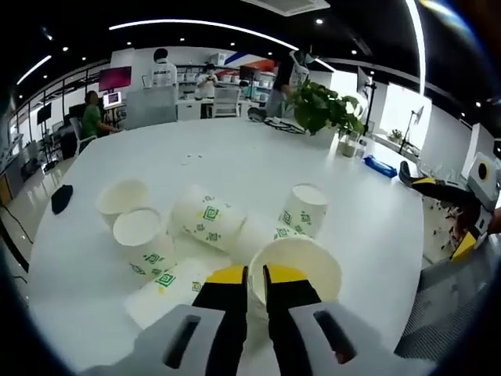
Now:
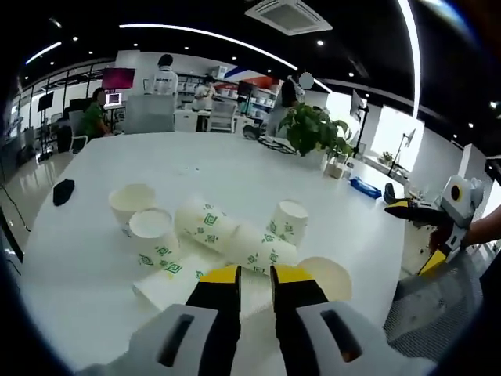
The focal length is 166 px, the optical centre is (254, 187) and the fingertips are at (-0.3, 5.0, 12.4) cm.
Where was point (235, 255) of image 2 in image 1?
[241, 254]
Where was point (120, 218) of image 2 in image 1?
[110, 223]
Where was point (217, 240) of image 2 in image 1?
[219, 237]
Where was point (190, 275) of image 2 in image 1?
[185, 287]
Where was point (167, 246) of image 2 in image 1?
[158, 252]
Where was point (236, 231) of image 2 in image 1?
[243, 225]
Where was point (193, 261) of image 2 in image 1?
[189, 267]
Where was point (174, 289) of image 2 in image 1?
[165, 305]
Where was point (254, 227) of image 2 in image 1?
[264, 218]
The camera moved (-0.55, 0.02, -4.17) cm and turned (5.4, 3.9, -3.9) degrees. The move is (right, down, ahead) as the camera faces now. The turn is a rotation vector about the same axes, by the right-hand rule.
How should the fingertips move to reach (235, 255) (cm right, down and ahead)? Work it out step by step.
In image 1: (241, 254)
Lens distortion: small
Without the rotation = (241, 254) rotated by (-5.4, -3.9, 3.9) degrees = (223, 272)
Shift in y = 272 - 255 = 17 px
Pixels from centre = 272 - 187 = 85 px
Depth = (focal length × move down - pixels from centre × move ahead) / shift = (166 × 0.02 - 85 × (-4.17)) / 17 = (3.32 - (-354.45)) / 17 = 357.77 / 17 = 21.0 cm
Right of the camera ≈ -2.6 cm
Down from the camera ≈ 9.2 cm
Offset = (right, down, depth) - fingertips = (-2.6, 9.2, 21.0) - (-0.3, 5.0, 12.4) = (-2.3, 4.2, 8.6) cm
Would the fingertips close on that exact spot? no
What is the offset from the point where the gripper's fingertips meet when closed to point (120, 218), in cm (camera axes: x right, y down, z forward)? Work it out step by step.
In image 1: (110, 223)
Lens distortion: too large to triangulate
Depth by eye ≈ 16.7 cm
Right of the camera ≈ -18.0 cm
Down from the camera ≈ 4.2 cm
Offset = (right, down, depth) - fingertips = (-18.0, 4.2, 16.7) - (-0.3, 5.0, 12.4) = (-17.7, -0.8, 4.3) cm
Would the fingertips close on that exact spot? no
